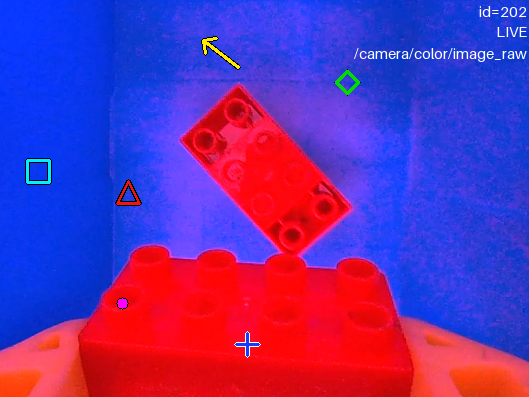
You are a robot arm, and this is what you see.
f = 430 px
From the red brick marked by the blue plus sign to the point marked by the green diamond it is 12.7 cm.
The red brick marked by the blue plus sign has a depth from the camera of 7.7 cm.
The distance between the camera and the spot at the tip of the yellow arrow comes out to 17.4 cm.
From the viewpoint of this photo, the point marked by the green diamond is 17.4 cm away.
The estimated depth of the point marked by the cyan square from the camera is 12.8 cm.
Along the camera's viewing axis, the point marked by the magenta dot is 8.3 cm out.
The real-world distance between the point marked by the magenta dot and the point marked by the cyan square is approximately 6.8 cm.
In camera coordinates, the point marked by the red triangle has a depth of 18.2 cm.
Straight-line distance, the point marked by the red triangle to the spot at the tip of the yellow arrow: 7.2 cm.
